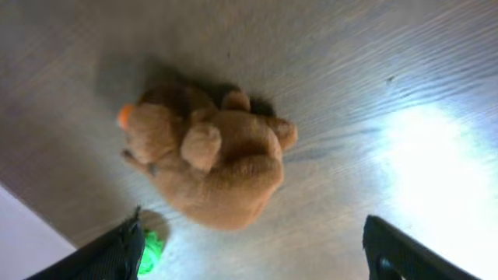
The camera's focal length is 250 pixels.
Question: Which horizontal and vertical shift centers the end effector on the box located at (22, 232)?
Answer: 0.261 meters left / 0.149 meters down.

Question: Compute the left/right, up/down and forward/back components of the move to the green ball, in the hand frame.
Answer: 0.101 meters left / 0.148 meters down / 0.121 meters forward.

Question: Sideways, where's the plush compared to the fingertips?
Answer: 0.022 meters left.

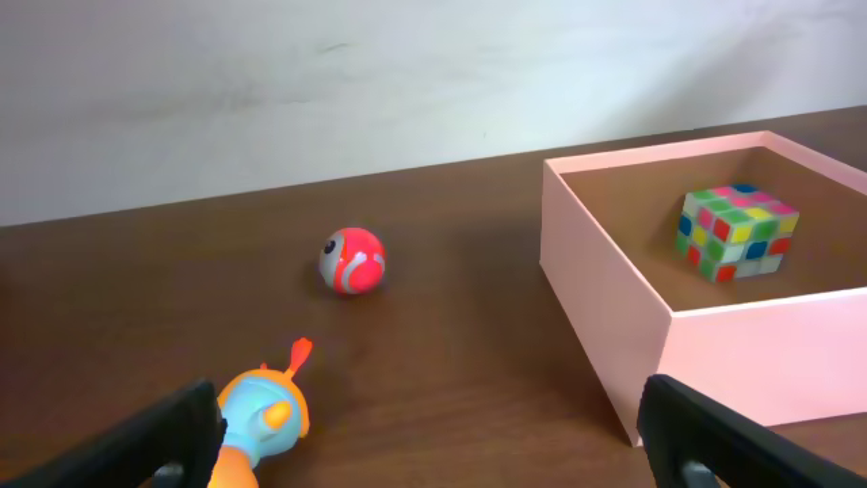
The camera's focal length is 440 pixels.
Question: Which horizontal and vertical shift centers the end effector on the orange-and-blue toy?
Answer: 0.095 meters left / 0.122 meters down.

Question: Sideways, where's the red ball compared to the fingertips?
Answer: 0.072 meters left.

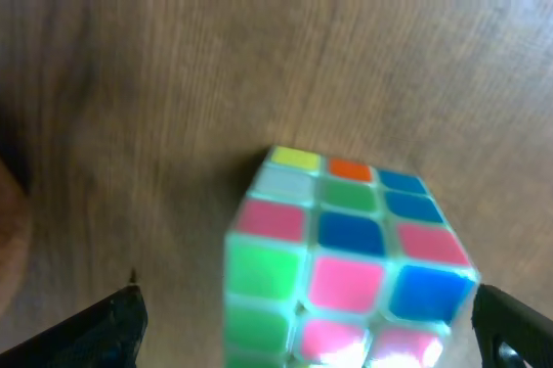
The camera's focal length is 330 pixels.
Question: Which horizontal and vertical shift centers the end effector on the puzzle cube?
Answer: 0.010 meters right / 0.027 meters up.

